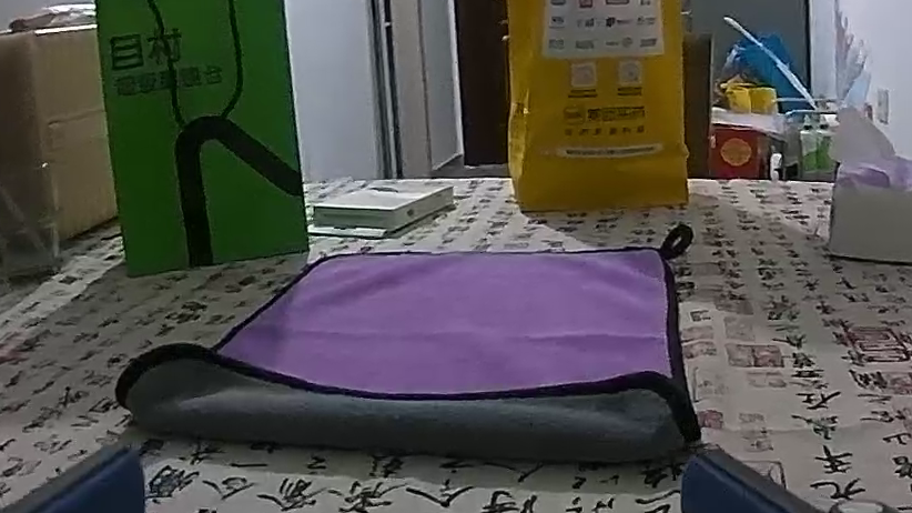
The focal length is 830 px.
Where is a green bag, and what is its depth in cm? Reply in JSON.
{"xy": [194, 48], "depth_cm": 68.5}
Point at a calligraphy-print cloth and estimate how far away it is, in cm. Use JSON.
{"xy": [910, 389], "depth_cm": 38.9}
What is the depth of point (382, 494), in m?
0.348
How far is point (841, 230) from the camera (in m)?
0.608
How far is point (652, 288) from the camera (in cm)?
57.5
